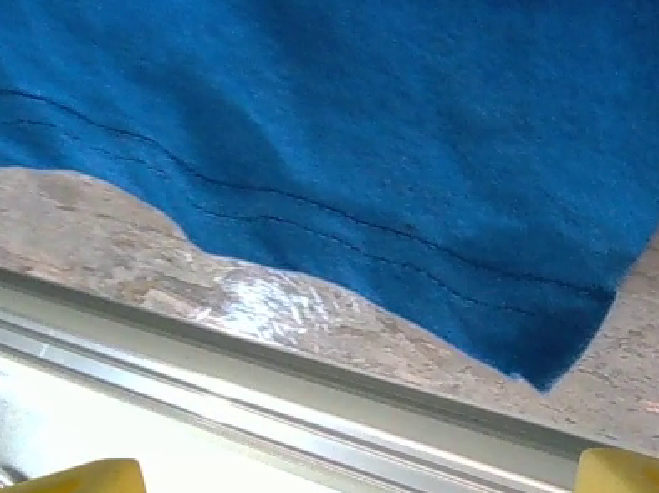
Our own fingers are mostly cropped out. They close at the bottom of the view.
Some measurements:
From the fingertips, the distance to the blue cloth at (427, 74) comes to 58mm.
